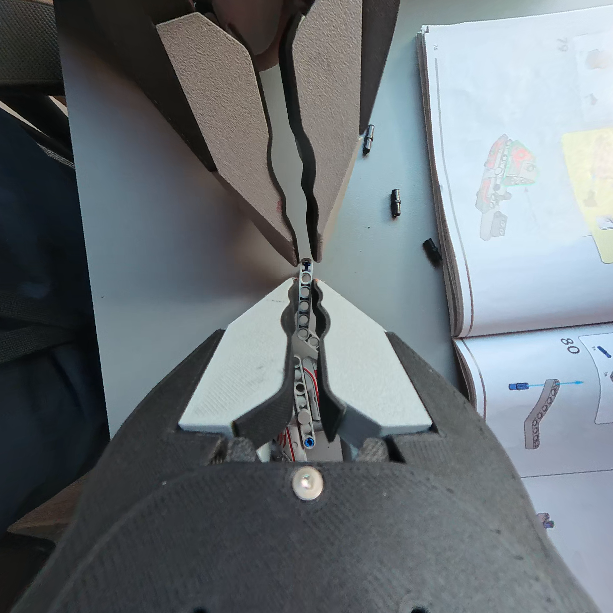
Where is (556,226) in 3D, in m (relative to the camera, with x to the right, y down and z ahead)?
(0.148, -0.047, 0.152)

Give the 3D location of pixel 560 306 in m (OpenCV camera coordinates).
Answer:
(0.147, 0.000, 0.149)

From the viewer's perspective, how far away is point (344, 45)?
88 mm

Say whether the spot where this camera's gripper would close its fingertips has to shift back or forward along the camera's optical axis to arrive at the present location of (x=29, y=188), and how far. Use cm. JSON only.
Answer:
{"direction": "forward", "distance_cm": 2.7}

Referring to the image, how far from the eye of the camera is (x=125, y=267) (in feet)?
0.570

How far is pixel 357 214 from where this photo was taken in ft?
0.553

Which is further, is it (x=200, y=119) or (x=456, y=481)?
(x=200, y=119)

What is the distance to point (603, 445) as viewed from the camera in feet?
0.507

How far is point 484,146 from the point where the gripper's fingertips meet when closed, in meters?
0.140

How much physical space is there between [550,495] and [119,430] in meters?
0.238

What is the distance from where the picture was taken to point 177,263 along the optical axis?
17.3 cm

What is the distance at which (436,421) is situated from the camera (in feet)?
0.214

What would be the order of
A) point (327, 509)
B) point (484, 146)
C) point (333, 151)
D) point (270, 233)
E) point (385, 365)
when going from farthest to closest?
point (484, 146) > point (270, 233) > point (333, 151) > point (385, 365) > point (327, 509)

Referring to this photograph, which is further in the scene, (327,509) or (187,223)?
(187,223)

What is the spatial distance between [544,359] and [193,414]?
186mm

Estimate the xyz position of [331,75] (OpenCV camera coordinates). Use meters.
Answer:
(0.009, -0.083, 0.092)

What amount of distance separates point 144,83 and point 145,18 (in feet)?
0.050

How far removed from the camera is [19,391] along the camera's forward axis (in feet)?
0.544

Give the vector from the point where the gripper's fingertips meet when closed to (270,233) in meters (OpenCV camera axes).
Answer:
(-0.017, -0.022, -0.025)

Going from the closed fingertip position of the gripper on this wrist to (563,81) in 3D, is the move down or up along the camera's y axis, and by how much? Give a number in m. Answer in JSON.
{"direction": "up", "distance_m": 0.126}

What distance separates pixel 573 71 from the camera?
16.1cm

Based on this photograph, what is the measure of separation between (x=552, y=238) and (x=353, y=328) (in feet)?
0.479

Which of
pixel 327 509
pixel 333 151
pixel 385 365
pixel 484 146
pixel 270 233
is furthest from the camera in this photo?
pixel 484 146

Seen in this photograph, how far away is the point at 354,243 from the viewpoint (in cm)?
16.9

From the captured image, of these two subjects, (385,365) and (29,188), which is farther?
(29,188)

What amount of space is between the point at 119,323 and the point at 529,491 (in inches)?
11.25
